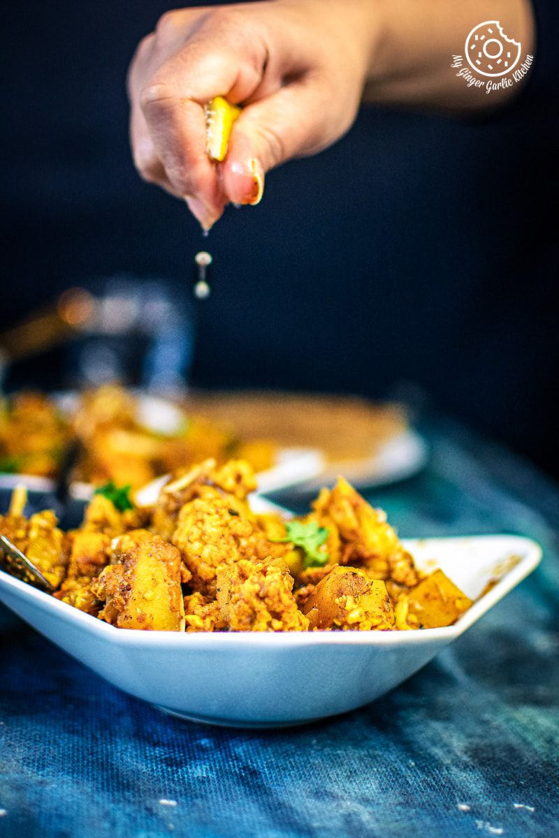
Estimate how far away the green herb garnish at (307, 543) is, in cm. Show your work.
Edges: (303, 522), (303, 568)
Real span: about 1.6 cm
Apparent span = 568 - 522 = 46 px
Focal length: about 1560 px
Distance from the camera = focal length * real span / apparent span = 1560 * 1.6 / 46 = 54.3 cm
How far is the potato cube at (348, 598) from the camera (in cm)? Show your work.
Edges: (302, 607), (392, 607)
Real span: about 2.9 cm
Apparent span = 392 - 302 = 90 px
Distance from the camera = focal length * real span / apparent span = 1560 * 2.9 / 90 = 50.3 cm
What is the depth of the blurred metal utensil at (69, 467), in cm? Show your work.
Edges: (77, 438), (59, 503)
Real span: about 3.1 cm
Apparent span = sqrt((77 - 59)^2 + (503 - 438)^2) = 67 px
Distance from the camera = focal length * real span / apparent span = 1560 * 3.1 / 67 = 72.2 cm
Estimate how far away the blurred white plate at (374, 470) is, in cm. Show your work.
Edges: (303, 495), (420, 435)
Real span: about 6.9 cm
Apparent span = sqrt((420 - 303)^2 + (495 - 435)^2) = 131 px
Distance from the camera = focal length * real span / apparent span = 1560 * 6.9 / 131 = 82.2 cm
